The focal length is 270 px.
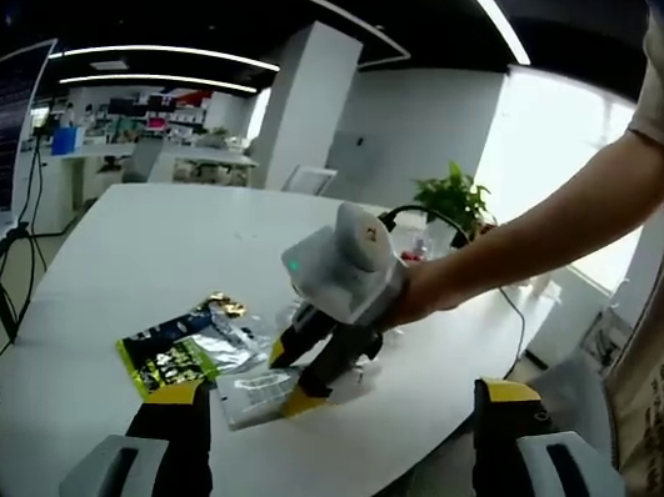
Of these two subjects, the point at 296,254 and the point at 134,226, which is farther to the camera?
the point at 134,226

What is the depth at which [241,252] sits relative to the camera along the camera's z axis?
0.538 meters

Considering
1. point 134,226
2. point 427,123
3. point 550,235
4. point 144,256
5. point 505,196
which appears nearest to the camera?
point 550,235

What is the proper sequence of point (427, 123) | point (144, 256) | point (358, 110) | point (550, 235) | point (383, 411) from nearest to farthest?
1. point (550, 235)
2. point (383, 411)
3. point (144, 256)
4. point (427, 123)
5. point (358, 110)

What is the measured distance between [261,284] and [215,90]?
674.3 centimetres

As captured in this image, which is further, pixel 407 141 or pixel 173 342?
pixel 407 141

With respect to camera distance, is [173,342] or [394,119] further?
[394,119]

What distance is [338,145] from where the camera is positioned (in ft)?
11.899

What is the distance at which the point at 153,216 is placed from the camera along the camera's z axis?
23.11 inches

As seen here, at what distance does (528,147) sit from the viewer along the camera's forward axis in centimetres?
181.0

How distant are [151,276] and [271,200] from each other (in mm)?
713

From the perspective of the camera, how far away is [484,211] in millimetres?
1046

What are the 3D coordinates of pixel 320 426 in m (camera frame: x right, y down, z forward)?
(-0.012, 0.178, 0.223)

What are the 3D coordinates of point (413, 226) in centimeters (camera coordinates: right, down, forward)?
(43.2, -12.1, 136.5)

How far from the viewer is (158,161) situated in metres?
1.766

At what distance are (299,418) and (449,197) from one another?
1074 millimetres

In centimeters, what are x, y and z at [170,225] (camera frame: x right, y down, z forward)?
(-39.7, -6.5, 56.5)

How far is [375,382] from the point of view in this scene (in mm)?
300

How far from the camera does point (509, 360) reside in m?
0.408

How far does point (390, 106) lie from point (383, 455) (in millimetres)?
3480

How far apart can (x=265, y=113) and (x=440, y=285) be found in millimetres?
3207

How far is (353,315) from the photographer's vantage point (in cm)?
18.0

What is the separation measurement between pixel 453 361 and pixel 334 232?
34.2 cm
